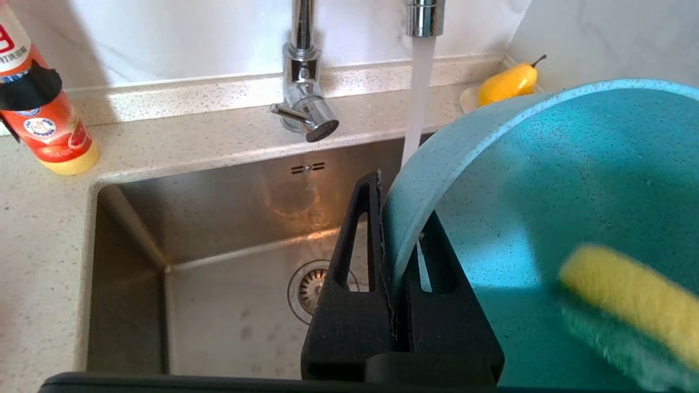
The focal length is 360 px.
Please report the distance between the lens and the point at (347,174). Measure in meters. roughly 0.536 meters
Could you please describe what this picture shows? A black gripper holds the rim of a speckled teal bowl over a steel sink while water runs from a chrome tap and a yellow and green sponge is in the bowl.
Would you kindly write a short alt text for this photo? A gripper holds a teal bowl at a kitchen sink with the water running.
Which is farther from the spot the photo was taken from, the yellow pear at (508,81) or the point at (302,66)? the yellow pear
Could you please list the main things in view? Gripper, teal bowl, sponge, sink, tap, running water, red bottle, yellow pear-shaped object, countertop
